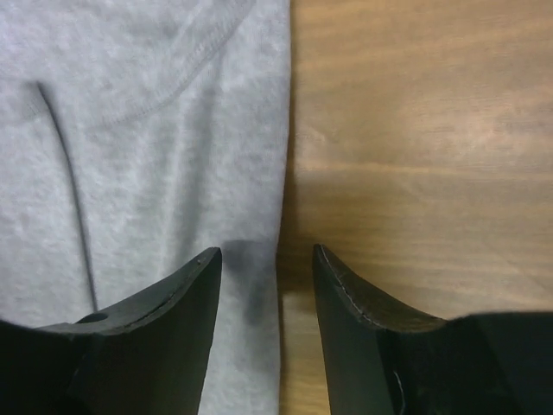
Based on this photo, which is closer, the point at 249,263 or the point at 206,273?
the point at 206,273

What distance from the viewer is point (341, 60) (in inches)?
5.28

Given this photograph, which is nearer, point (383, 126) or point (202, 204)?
point (383, 126)

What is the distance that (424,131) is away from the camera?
0.431ft

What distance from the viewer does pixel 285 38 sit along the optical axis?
0.137 meters

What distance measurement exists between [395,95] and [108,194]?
140mm

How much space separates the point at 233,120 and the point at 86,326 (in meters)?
0.104

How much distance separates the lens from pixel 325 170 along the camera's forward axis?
143 millimetres

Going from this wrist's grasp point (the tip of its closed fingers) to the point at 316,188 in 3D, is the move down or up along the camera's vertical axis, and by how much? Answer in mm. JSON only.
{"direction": "up", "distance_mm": 29}

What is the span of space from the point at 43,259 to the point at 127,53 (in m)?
0.121

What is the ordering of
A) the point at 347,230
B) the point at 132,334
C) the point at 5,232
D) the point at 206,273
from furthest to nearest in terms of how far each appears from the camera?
1. the point at 5,232
2. the point at 347,230
3. the point at 206,273
4. the point at 132,334

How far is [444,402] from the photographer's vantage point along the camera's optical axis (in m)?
0.040

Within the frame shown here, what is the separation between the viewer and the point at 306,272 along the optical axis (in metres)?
0.153

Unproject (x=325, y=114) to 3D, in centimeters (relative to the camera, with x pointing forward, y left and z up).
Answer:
(13.9, -1.9, 3.9)

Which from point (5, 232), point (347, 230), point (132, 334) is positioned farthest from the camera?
point (5, 232)

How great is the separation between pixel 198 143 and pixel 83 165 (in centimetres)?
6.5

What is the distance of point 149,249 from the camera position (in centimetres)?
17.0

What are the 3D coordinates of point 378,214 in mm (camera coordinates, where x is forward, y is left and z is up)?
(141, -42, -2)

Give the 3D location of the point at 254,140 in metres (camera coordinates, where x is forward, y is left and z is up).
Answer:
(0.147, 0.010, 0.030)

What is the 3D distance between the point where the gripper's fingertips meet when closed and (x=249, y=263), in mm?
12

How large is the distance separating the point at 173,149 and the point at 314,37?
0.256 ft

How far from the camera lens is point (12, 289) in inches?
7.74

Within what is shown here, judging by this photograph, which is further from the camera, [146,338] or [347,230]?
[347,230]

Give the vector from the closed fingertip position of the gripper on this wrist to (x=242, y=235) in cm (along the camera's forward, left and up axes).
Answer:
(0.7, 1.1, 0.8)

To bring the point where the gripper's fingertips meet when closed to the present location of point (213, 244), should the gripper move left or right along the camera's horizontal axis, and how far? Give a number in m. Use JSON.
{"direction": "left", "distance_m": 0.025}

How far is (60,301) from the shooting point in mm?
189

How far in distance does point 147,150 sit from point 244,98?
0.053m
